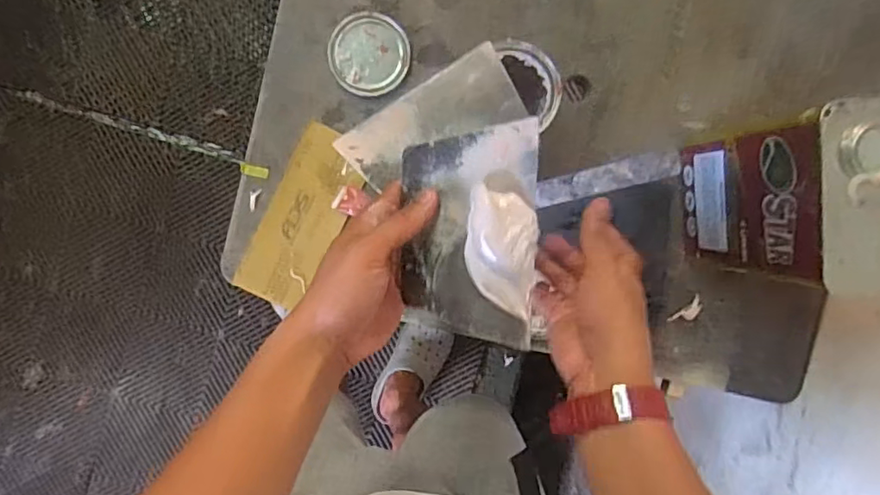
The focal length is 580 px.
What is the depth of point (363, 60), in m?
0.709
